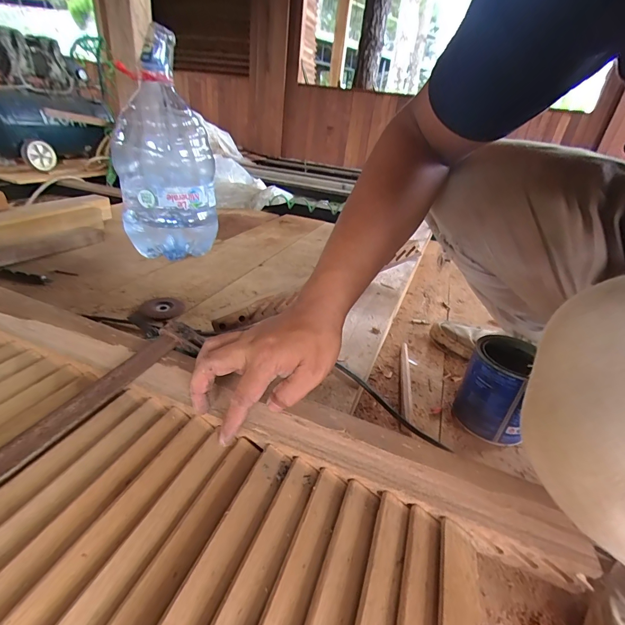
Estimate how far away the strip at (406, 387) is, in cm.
61.5
